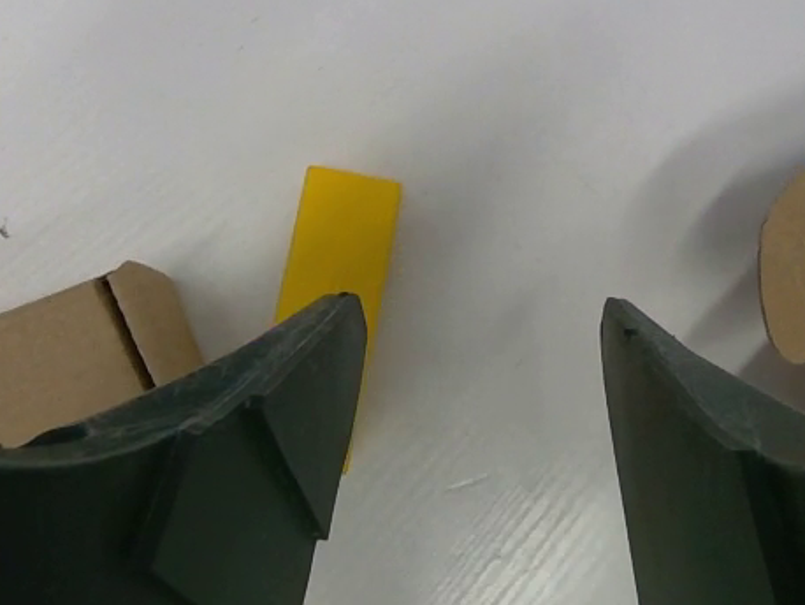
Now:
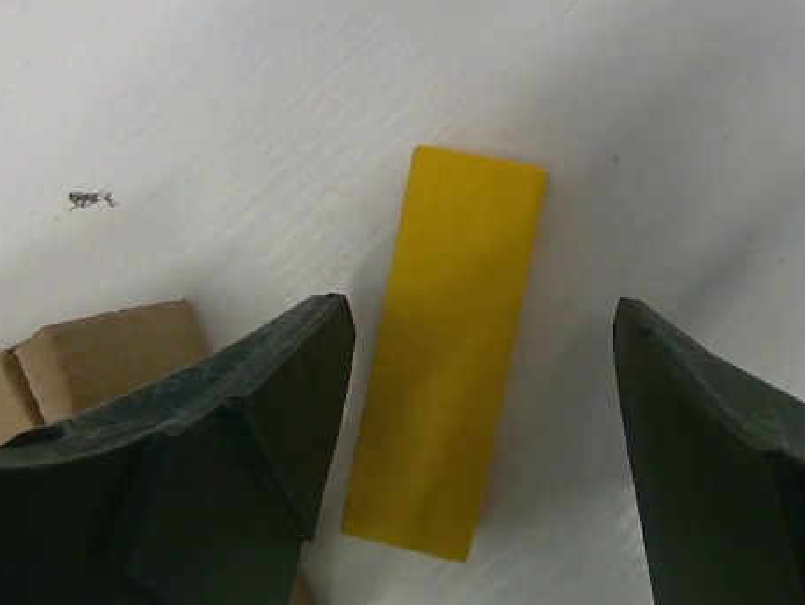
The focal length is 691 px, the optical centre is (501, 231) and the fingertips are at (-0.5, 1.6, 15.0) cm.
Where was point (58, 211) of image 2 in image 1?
out of view
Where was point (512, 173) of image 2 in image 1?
[378, 186]
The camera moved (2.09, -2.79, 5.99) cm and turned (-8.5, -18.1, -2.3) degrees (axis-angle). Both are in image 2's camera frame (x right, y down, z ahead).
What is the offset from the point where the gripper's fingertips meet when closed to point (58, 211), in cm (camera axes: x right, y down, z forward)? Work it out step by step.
Match in image 1: out of view, so can't triangulate
Estimated depth ≈ 16.7 cm
Right of the camera = (x - centre x) · depth / focal length = (58 - 501) · 16.7 / 691 = -10.7 cm
Down from the camera = (y - centre y) · depth / focal length = (211 - 231) · 16.7 / 691 = -0.5 cm
From the fingertips = (right, down, depth) - fingertips = (-10.7, -0.5, 16.7) - (-0.5, 1.6, 15.0) = (-10.2, -2.1, 1.7) cm
Between the fingers? no
